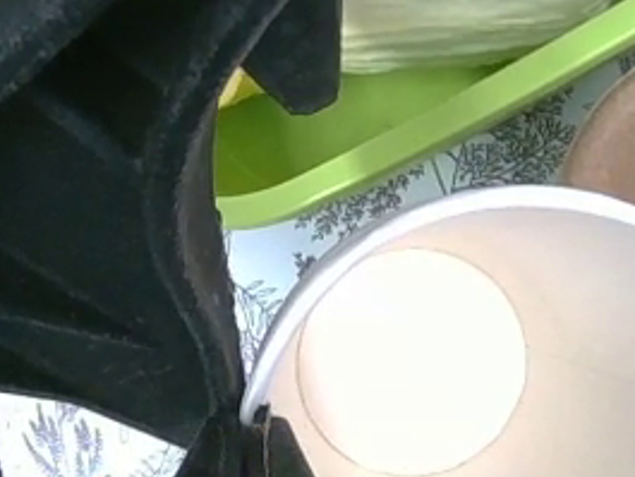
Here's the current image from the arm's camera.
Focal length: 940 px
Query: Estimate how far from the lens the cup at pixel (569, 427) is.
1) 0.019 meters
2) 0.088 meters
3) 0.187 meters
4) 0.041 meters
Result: 3
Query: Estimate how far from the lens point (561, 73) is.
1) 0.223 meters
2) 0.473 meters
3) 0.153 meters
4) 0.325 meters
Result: 1
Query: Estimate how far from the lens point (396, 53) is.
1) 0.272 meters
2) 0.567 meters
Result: 1
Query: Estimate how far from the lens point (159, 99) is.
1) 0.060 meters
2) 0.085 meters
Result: 2
